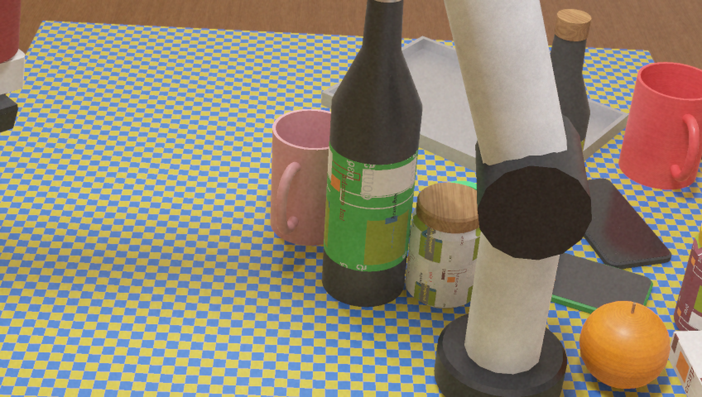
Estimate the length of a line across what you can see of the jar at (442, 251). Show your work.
Real span ≈ 11.1 cm
Edge pixels: (437, 307), (450, 182)
Span in pixels = √((450 − 437)² + (307 − 182)²) = 126 px
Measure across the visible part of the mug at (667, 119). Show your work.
Real span ≈ 13.5 cm
Edge pixels: (653, 187), (680, 64)
Span in pixels = √((680 − 653)² + (187 − 64)²) = 126 px
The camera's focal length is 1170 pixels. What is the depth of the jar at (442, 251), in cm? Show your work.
Distance from the camera = focal length × real span ÷ span in pixels = 1170 × 11.1 ÷ 126 = 103.1 cm
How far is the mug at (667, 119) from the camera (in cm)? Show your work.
Distance from the camera = focal length × real span ÷ span in pixels = 1170 × 13.5 ÷ 126 = 125.4 cm
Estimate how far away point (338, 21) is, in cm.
312.4
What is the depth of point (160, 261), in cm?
108.2
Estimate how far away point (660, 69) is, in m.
1.246
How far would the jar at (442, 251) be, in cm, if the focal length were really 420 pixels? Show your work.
Distance from the camera = focal length × real span ÷ span in pixels = 420 × 11.1 ÷ 126 = 37.0 cm
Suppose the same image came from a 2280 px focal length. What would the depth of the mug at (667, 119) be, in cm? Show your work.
Distance from the camera = focal length × real span ÷ span in pixels = 2280 × 13.5 ÷ 126 = 244.3 cm
